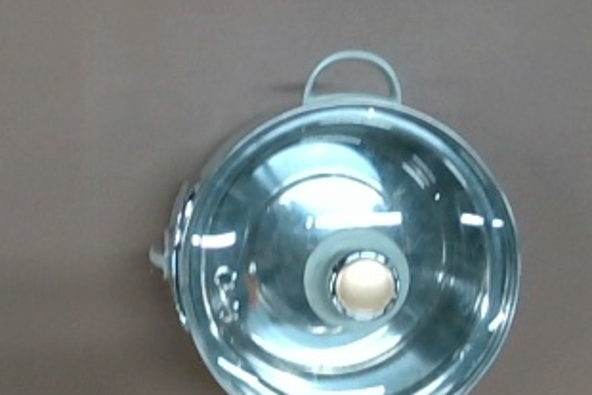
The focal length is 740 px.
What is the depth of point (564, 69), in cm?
64.8
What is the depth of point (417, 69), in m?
0.64
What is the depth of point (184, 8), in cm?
63.7
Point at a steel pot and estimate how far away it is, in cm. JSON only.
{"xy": [340, 264], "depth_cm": 47.4}
